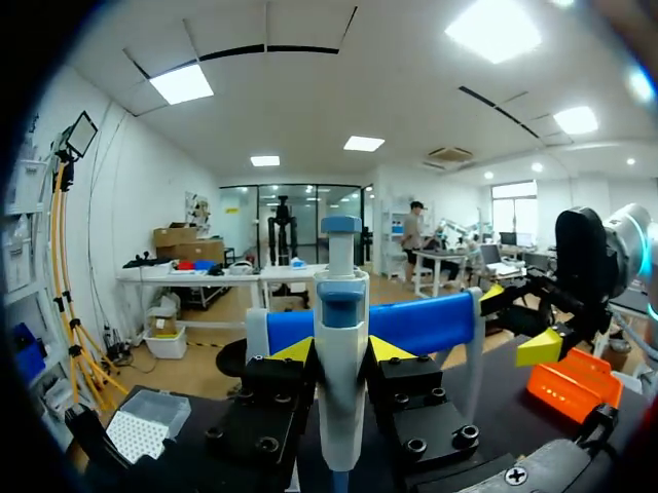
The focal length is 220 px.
proximity winner the blue stand @ 424,323 vs the pipette @ 340,298 = The pipette.
pixel 291,172 depth from viewpoint = 5.33 m.
pixel 359,128 depth from viewpoint = 2.85 m.
pixel 252,99 z-depth = 1.87 m.
pixel 472,125 camera depth = 2.22 m.
distance camera to pixel 223,233 = 5.36 m.
pixel 442,122 camera range = 2.35 m.
